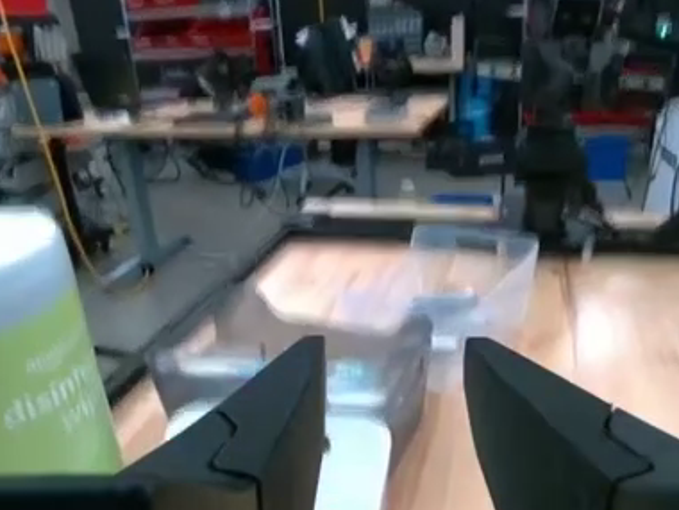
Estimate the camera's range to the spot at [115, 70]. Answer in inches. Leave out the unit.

104.2

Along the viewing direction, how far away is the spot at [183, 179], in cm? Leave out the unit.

460.1

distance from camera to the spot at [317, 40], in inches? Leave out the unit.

111.1

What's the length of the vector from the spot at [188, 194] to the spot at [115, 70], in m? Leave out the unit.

1.651

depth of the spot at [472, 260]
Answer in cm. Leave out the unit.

74.5

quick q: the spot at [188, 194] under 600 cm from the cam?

yes

